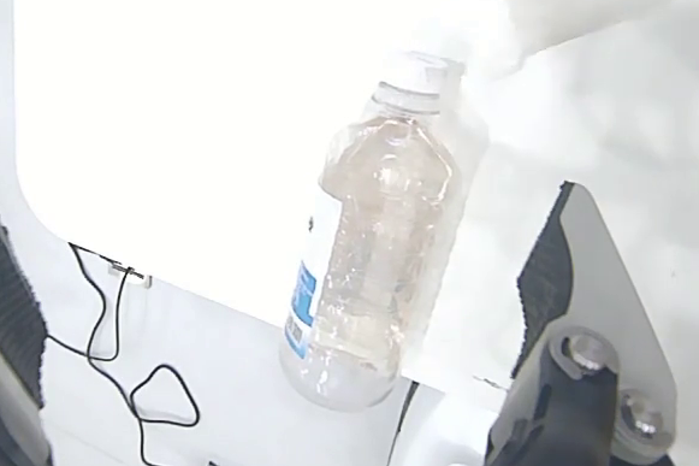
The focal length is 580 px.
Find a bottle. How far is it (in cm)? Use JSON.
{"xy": [363, 294], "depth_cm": 29.0}
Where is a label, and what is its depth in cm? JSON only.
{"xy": [326, 210], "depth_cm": 27.1}
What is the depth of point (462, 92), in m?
0.283
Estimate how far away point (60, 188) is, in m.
0.411
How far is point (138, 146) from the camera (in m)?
0.372
